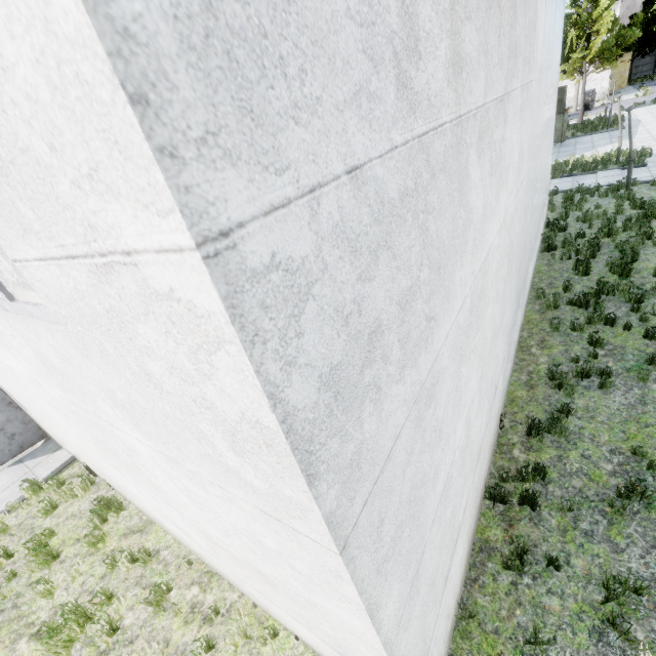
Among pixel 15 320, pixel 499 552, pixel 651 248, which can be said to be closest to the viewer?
pixel 15 320

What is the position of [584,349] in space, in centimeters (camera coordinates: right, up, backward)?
(573, -47, -732)

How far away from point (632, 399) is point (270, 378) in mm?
7751

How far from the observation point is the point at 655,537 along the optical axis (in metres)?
4.28

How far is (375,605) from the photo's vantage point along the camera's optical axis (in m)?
1.78

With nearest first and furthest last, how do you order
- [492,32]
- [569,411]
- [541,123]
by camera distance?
[492,32] → [569,411] → [541,123]

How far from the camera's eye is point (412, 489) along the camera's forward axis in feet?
6.98

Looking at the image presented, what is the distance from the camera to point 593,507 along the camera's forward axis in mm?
4727

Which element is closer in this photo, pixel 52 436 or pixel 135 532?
pixel 135 532

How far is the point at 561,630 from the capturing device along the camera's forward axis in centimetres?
379

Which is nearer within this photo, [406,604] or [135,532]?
[406,604]

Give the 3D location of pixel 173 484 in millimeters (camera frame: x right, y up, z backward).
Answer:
(-1235, -1252, -2627)

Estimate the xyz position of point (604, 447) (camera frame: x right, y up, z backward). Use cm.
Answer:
(455, -197, -541)

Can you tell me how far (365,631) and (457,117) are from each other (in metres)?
3.28

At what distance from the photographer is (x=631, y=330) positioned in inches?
293

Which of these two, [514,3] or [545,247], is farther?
[545,247]

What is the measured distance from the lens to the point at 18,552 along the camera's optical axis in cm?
651

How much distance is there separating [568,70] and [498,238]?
1547 inches

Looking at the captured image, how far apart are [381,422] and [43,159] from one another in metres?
1.55

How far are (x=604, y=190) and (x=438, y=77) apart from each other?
18208 mm

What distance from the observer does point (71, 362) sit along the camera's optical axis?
6.77ft

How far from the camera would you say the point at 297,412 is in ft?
3.46

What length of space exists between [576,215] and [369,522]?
16.6m
